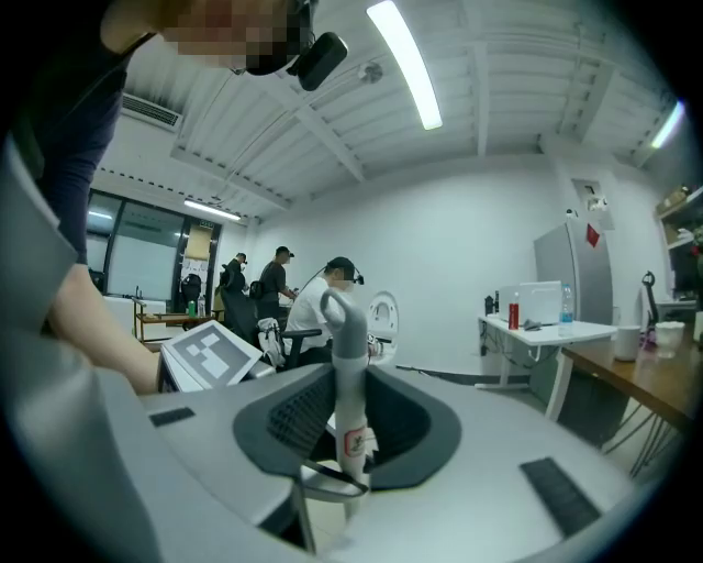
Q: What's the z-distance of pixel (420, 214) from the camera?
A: 1849 mm.
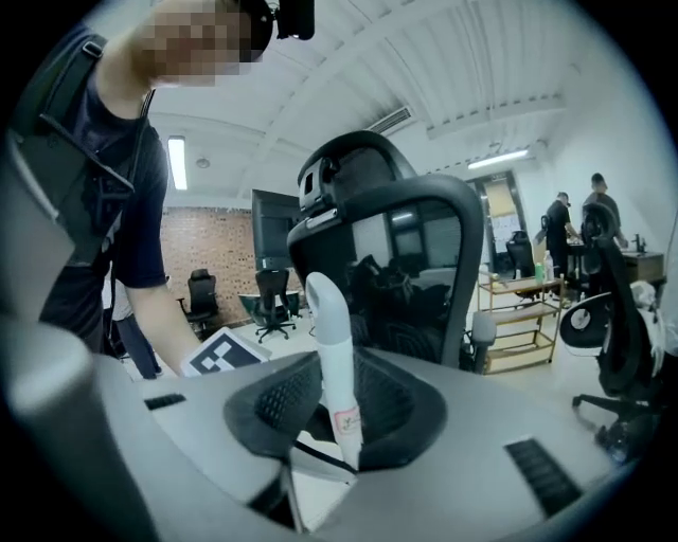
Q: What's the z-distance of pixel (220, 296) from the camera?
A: 2667 mm.
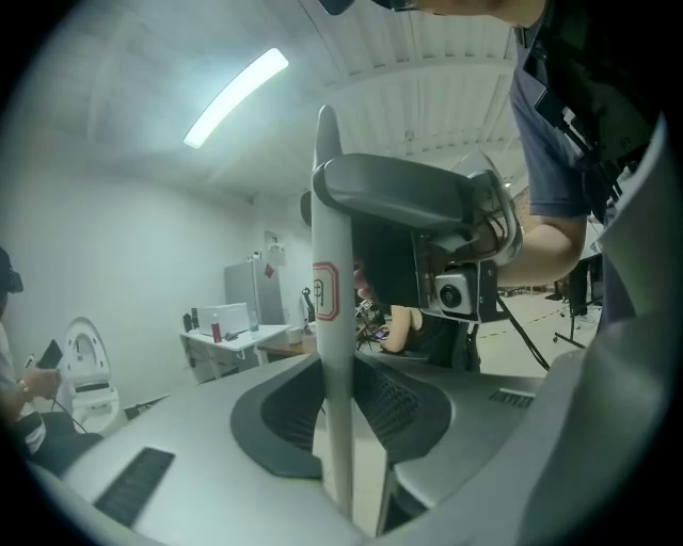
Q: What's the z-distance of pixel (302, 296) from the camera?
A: 3338 mm.
